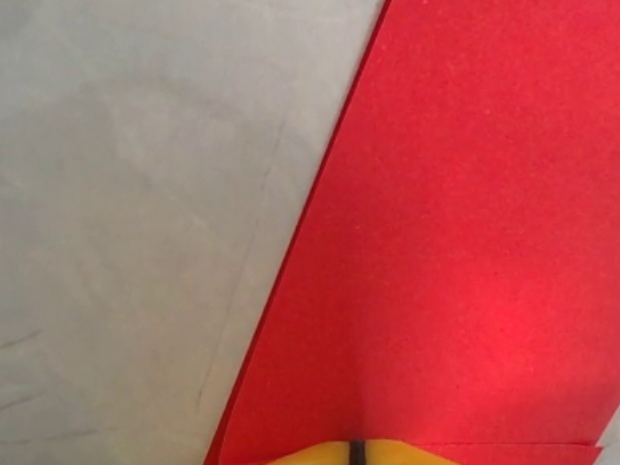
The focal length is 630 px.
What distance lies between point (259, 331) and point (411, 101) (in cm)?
3.2

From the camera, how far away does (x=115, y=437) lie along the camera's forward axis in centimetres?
7.0

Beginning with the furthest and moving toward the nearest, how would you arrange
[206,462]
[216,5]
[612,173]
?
[612,173], [206,462], [216,5]

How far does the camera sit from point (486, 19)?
0.074 metres

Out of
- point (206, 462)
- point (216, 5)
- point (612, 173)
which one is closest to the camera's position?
point (216, 5)

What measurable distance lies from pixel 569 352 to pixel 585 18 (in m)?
0.062

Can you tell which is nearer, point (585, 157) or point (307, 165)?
point (307, 165)

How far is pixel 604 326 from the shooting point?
11.9cm

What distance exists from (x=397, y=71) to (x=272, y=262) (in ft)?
0.084

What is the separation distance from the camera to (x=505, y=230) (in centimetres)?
9.1

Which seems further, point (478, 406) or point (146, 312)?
point (478, 406)

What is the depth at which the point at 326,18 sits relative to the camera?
0.208ft

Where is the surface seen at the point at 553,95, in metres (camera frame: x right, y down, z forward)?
(0.034, -0.019, 0.085)

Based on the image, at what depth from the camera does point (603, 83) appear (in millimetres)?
90

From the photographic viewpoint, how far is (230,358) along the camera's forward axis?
7.4 centimetres

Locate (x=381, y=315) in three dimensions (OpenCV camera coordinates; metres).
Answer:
(0.010, 0.011, 0.084)

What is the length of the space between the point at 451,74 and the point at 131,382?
0.050 metres

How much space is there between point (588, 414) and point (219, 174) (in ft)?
0.345

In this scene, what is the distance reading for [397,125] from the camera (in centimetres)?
7.3

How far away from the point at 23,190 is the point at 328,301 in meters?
0.037

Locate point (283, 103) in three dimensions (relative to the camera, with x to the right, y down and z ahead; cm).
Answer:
(-0.3, -1.3, 6.5)

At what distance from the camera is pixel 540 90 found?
0.273 ft
